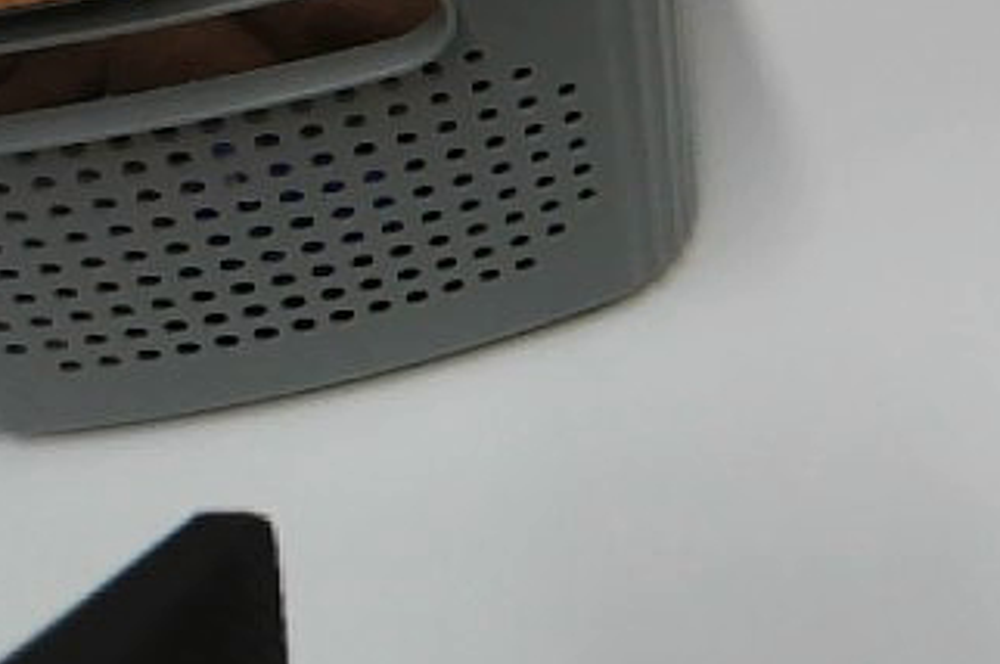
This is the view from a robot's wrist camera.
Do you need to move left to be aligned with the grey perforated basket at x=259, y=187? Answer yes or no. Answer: yes
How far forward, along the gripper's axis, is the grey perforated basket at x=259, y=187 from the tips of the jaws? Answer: ~24.6cm
